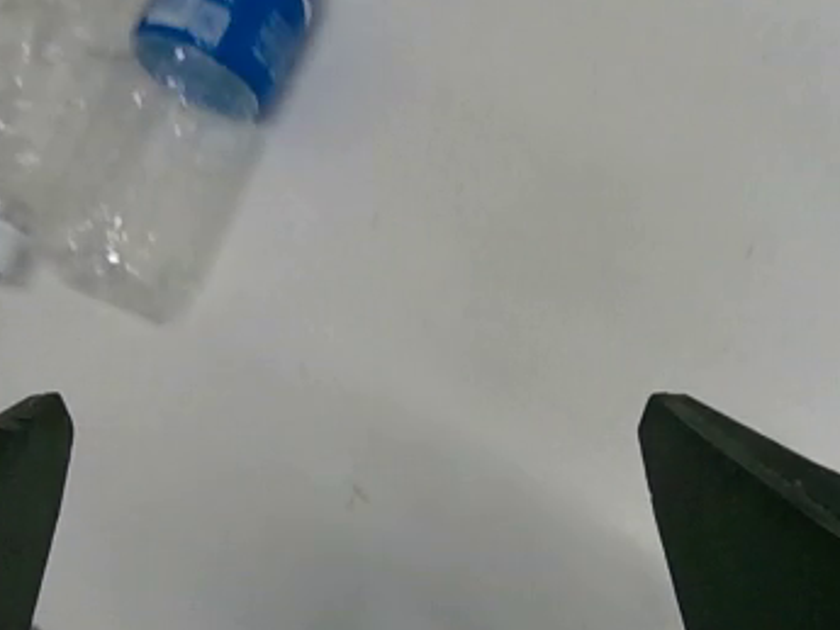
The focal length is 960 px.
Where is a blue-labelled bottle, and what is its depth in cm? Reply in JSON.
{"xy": [171, 144], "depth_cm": 43.4}
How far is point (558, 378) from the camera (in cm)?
35.0
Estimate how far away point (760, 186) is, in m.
0.35
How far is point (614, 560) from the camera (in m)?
0.32
